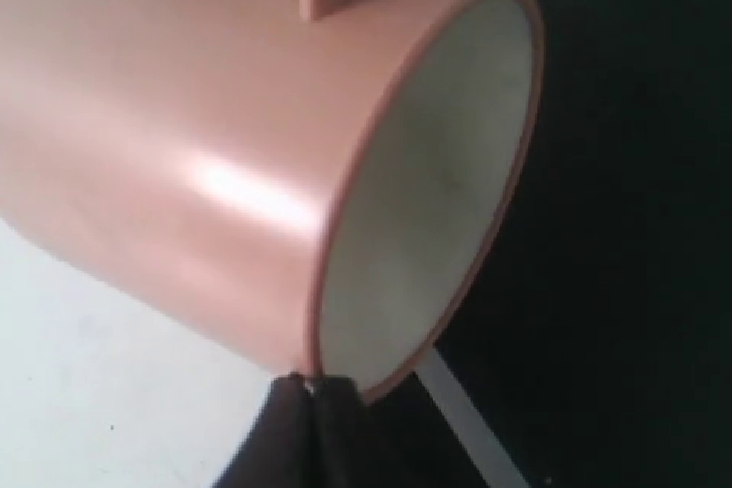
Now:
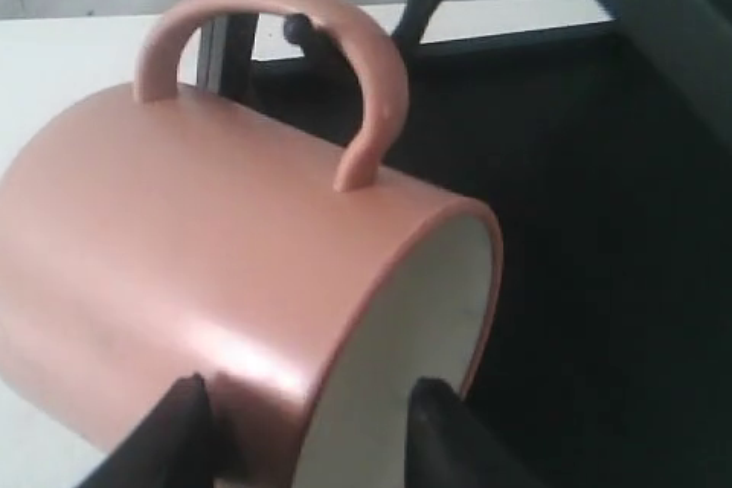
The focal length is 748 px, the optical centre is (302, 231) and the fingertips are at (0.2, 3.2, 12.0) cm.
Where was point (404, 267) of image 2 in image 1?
[415, 78]
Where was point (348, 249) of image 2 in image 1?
[339, 78]
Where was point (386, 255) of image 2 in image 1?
[388, 76]
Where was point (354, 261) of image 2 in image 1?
[346, 98]
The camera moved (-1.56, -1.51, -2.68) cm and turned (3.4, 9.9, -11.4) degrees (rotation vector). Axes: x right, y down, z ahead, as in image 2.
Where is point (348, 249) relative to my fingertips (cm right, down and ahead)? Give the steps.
Same point in image 1: (339, 78)
Lens distortion: small
With the camera's turn undone = (339, 78) rotated by (-3.4, -9.9, 11.4) degrees = (235, 121)
Disparity in y = 121 − 249 = -128 px
Pixels from centre = 121 − 231 = -110 px
Depth = (focal length × move down − pixels from centre × move ahead) / disparity = (748 × (-1.51) − (-110) × (-2.68)) / (-128) = (-1129.48 − 294.8) / (-128) = -1424.28 / (-128) = 11.1 cm
Right of the camera = (x − centre x) × depth / focal length = (348 − 302) × 11.1 / 748 = 0.7 cm
Down from the camera = (y − centre y) × depth / focal length = (249 − 231) × 11.1 / 748 = 0.3 cm
Offset = (right, down, depth) − fingertips = (0.7, 0.3, 11.1) − (0.2, 3.2, 12.0) = (0.5, -2.9, -0.9) cm
Between the fingers? no
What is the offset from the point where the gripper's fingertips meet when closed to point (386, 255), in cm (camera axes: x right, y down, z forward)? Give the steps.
Same point in image 1: (388, 76)
Lens distortion: small
With the camera's turn undone = (388, 76) rotated by (-3.4, -9.9, 11.4) degrees = (283, 130)
Disparity in y = 130 − 255 = -125 px
Pixels from centre = 130 − 231 = -101 px
Depth = (focal length × move down − pixels from centre × move ahead) / disparity = (748 × (-1.51) − (-101) × (-2.68)) / (-125) = (-1129.48 − 270.68) / (-125) = -1400.16 / (-125) = 11.2 cm
Right of the camera = (x − centre x) × depth / focal length = (386 − 302) × 11.2 / 748 = 1.3 cm
Down from the camera = (y − centre y) × depth / focal length = (255 − 231) × 11.2 / 748 = 0.4 cm
Offset = (right, down, depth) − fingertips = (1.3, 0.4, 11.2) − (0.2, 3.2, 12.0) = (1.1, -2.8, -0.8) cm
Between the fingers? no
